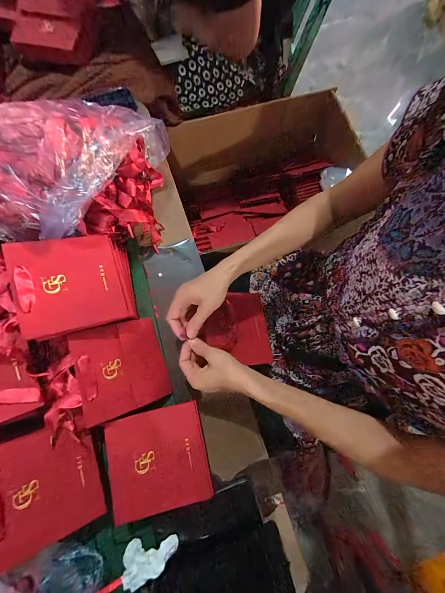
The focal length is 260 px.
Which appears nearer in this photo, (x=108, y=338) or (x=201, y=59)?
(x=108, y=338)

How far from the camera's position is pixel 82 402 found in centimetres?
37.4

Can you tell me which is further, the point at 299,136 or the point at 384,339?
the point at 299,136

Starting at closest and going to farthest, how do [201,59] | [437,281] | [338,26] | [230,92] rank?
[437,281] < [201,59] < [230,92] < [338,26]

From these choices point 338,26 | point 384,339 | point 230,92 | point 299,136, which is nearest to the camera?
point 384,339

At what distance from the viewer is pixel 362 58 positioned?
1.23 metres

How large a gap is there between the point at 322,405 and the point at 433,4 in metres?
1.86

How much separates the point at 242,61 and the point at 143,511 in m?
0.98

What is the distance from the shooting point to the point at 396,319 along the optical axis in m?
0.28

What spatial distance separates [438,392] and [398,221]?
171 millimetres

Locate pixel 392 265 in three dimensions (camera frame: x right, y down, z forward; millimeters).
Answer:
(176, -32, 276)

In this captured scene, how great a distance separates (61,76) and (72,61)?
0.06m

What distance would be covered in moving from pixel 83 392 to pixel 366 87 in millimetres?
1663

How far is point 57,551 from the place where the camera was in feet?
1.25

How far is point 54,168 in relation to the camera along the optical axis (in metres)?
0.37

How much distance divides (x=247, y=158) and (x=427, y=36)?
1162 millimetres

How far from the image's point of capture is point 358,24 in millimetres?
1341

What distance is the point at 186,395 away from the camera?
455 mm

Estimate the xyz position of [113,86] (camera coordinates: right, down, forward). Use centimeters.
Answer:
(-23.9, -45.9, 57.8)

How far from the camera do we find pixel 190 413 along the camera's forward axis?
428 millimetres

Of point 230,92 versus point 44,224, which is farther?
point 230,92

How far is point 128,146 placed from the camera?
415 mm

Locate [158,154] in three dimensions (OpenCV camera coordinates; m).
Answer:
(-0.130, -0.290, 0.539)
